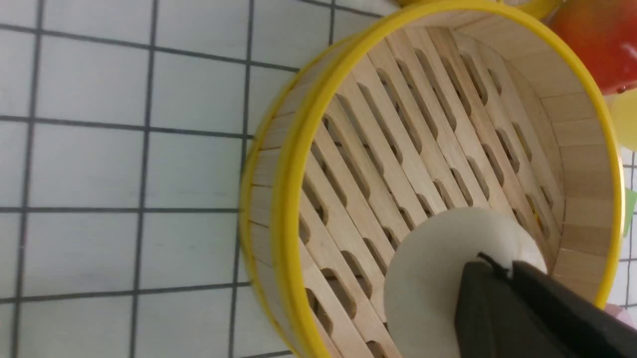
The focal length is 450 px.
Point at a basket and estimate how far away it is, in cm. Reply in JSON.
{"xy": [441, 116], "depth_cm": 25.9}
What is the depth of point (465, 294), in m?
0.107
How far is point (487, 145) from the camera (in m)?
0.274
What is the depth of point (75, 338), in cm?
20.6
